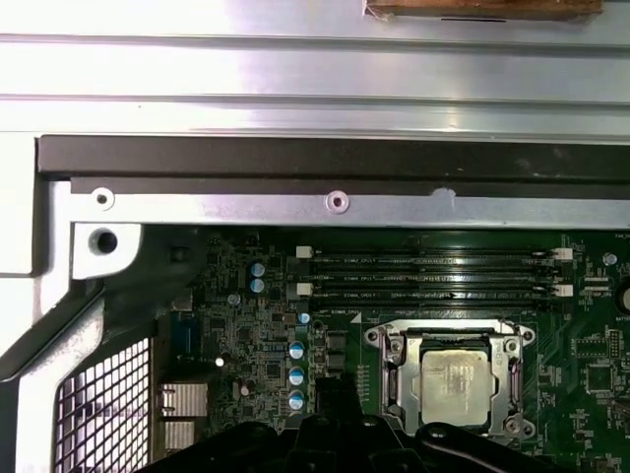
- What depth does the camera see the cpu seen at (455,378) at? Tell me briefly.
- Estimated at 22.3 centimeters.
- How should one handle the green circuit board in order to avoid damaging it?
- Hold it by its edges while grounded against static, and avoid touching the components or contacts.
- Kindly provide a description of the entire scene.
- A green motherboard with a processor socket and memory slots sits inside a metal chassis with a perforated grille at the lower left. Silver ribbed metal rails run across the area above the chassis, and a piece of brown wood-like material lies near the top edge. Dark gripper parts extend into view from the bottom.
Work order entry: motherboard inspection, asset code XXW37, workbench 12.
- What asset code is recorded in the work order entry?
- The asset code is XXW37.
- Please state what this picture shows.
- The picture shows an overhead view of an open metal computer chassis containing a green motherboard, with part of a dark gripper visible at the bottom edge.
